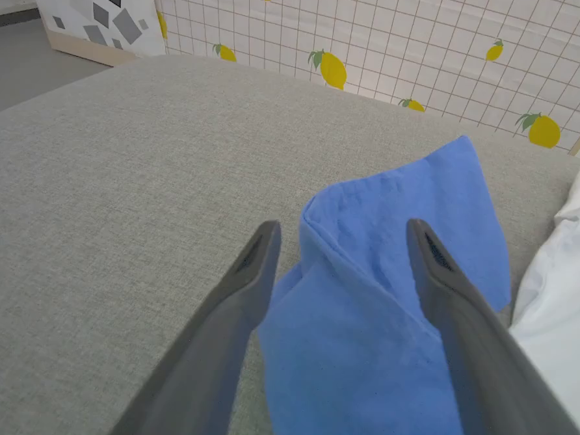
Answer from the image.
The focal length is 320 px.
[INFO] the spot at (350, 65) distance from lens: 0.856 m
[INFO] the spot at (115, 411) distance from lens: 0.143 m
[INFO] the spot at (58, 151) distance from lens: 0.263 m
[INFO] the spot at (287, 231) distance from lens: 0.210 m
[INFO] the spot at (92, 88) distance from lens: 0.358 m
